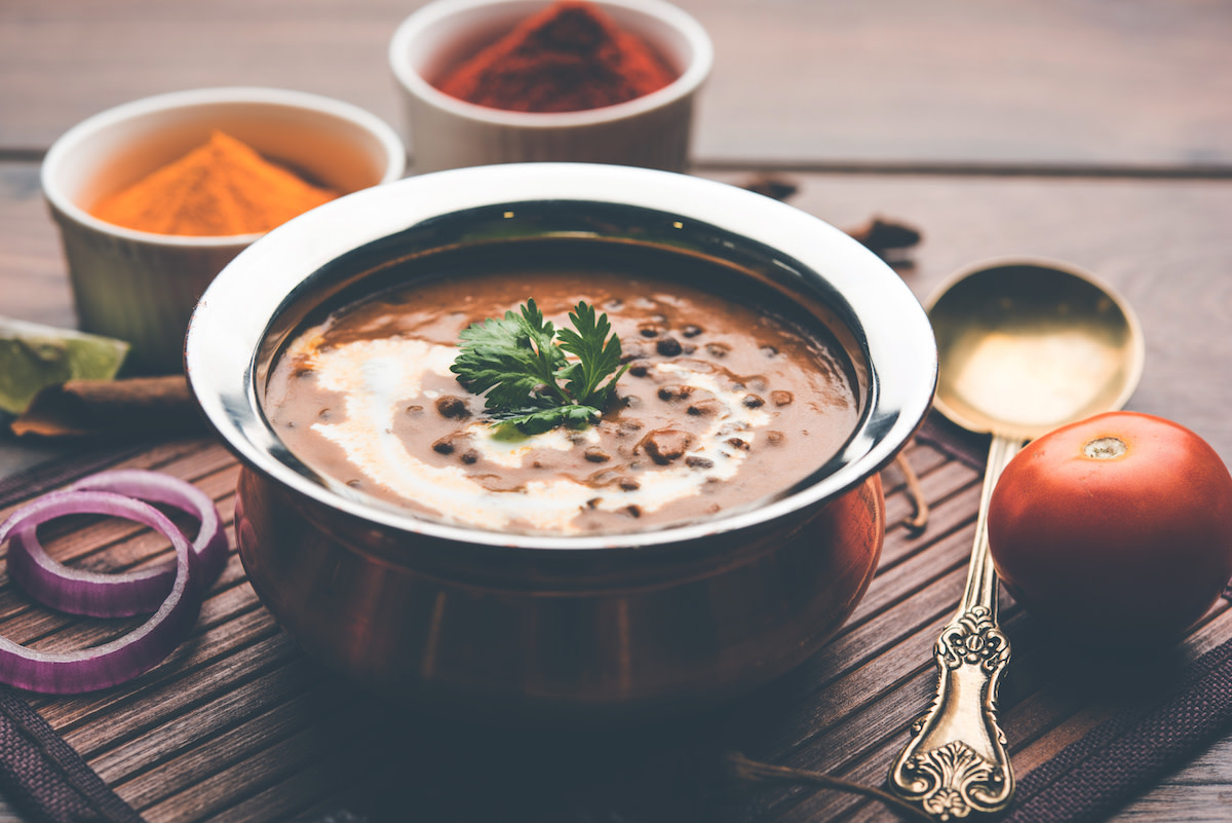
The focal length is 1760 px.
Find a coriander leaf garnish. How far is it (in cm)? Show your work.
Location: (541, 367)
Edges: (450, 366), (624, 370)
Apparent size = √((624 - 450)² + (370 - 366)²) = 174 px
True size ≈ 3.4 cm
Depth = focal length × true size / apparent size = 1760 × 3.4 / 174 = 34.4 cm
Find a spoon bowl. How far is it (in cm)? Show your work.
Location: (1031, 346)
Edges: (937, 348), (1142, 346)
Apparent size = √((1142 - 937)² + (348 - 346)²) = 205 px
True size ≈ 5.0 cm
Depth = focal length × true size / apparent size = 1760 × 5.0 / 205 = 42.9 cm
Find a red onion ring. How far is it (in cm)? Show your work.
Location: (122, 583)
Edges: (24, 588), (218, 517)
Apparent size = √((218 - 24)² + (588 - 517)²) = 207 px
True size ≈ 4.2 cm
Depth = focal length × true size / apparent size = 1760 × 4.2 / 207 = 35.7 cm
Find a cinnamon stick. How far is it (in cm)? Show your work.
Location: (111, 409)
Edges: (12, 421), (195, 404)
Apparent size = √((195 - 12)² + (421 - 404)²) = 184 px
True size ≈ 4.2 cm
Depth = focal length × true size / apparent size = 1760 × 4.2 / 184 = 40.2 cm
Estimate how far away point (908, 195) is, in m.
0.51
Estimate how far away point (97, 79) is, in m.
0.56
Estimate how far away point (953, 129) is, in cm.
54.6
